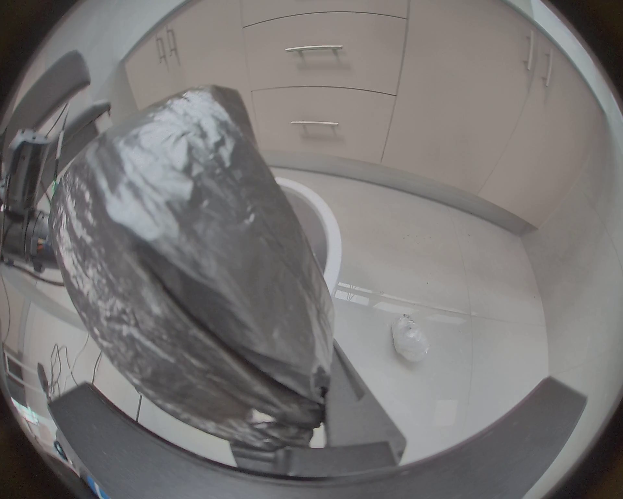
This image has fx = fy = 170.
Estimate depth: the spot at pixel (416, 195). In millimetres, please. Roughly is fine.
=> 592
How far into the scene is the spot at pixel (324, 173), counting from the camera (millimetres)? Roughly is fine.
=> 669
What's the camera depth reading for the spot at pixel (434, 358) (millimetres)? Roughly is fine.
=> 278
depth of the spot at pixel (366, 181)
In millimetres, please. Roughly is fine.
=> 634
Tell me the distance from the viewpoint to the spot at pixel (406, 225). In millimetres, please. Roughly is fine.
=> 495
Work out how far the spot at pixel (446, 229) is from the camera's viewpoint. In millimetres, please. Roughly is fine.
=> 489
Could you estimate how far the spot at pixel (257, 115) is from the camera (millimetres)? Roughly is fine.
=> 480
